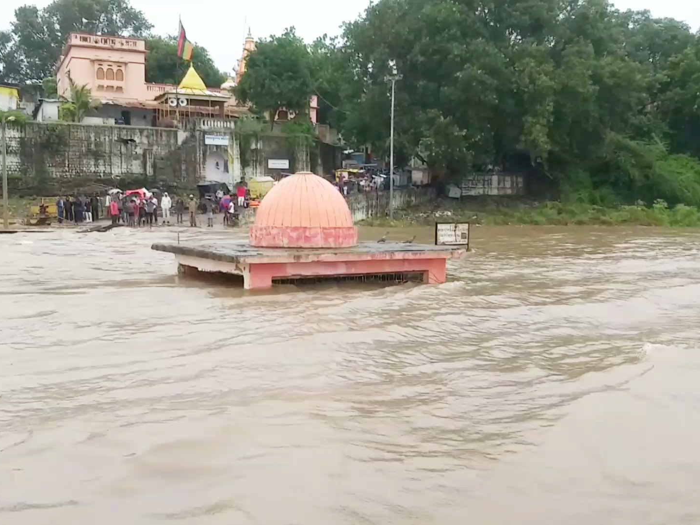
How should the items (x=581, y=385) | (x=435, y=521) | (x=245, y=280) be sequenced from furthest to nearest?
(x=245, y=280), (x=581, y=385), (x=435, y=521)

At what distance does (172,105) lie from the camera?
41207mm

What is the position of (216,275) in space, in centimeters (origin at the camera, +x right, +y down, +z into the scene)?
(-209, 20, 1283)

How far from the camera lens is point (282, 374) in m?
6.60

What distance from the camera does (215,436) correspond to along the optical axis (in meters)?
5.01

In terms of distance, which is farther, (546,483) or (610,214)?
(610,214)

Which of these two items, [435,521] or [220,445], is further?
[220,445]

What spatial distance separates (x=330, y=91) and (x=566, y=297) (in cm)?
3574

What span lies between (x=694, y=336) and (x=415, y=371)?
349 cm

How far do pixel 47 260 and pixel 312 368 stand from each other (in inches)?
418

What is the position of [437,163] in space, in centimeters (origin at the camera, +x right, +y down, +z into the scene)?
(359, -406, 3308)

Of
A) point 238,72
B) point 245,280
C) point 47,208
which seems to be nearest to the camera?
point 245,280

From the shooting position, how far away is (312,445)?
4873 mm

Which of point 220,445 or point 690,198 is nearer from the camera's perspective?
point 220,445

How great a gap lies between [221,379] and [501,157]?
1327 inches

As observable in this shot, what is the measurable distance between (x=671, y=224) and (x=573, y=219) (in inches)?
168

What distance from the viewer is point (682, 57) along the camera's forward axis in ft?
140

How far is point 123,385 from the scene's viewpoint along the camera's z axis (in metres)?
6.19

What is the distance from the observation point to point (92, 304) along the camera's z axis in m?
10.1

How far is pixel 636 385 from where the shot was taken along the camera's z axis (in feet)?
20.6

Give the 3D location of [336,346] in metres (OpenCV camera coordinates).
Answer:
(-0.12, 0.79, 7.68)

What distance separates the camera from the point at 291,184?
12.0 metres

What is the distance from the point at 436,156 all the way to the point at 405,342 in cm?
2506
